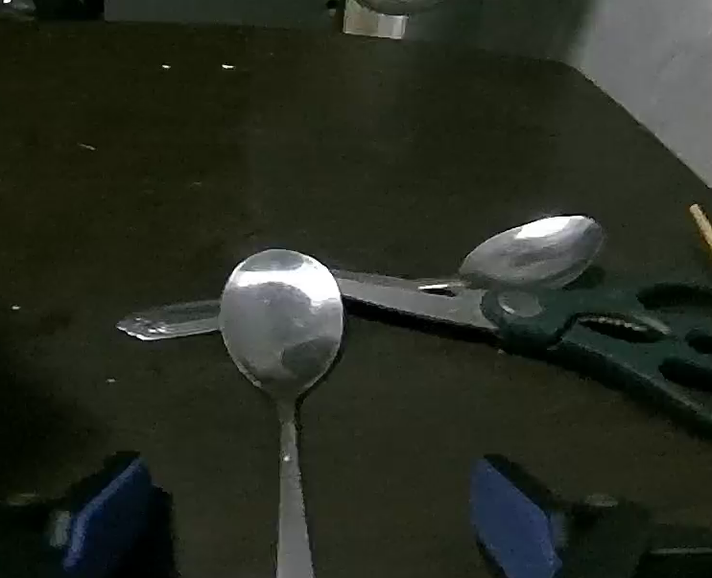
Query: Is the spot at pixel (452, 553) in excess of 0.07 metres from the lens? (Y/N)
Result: Y
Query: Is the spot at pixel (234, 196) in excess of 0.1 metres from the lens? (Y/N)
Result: Y
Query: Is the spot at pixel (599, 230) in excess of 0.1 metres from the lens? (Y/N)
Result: Y
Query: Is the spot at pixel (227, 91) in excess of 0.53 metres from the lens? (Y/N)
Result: N
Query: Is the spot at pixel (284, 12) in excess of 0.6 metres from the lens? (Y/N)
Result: Y
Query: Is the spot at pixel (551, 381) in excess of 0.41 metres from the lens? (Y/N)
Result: N
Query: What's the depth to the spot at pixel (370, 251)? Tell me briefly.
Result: About 0.268 metres.
